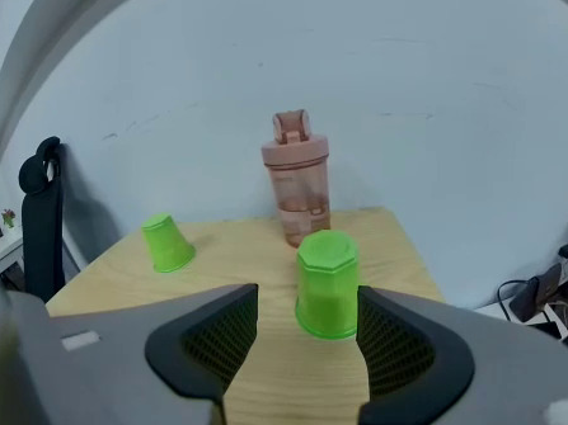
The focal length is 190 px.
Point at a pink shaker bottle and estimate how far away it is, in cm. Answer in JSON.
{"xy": [297, 180], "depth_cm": 22.3}
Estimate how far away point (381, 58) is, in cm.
28.5
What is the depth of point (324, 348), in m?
0.133
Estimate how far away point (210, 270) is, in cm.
24.2
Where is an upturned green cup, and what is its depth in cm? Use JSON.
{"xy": [327, 283], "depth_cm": 12.8}
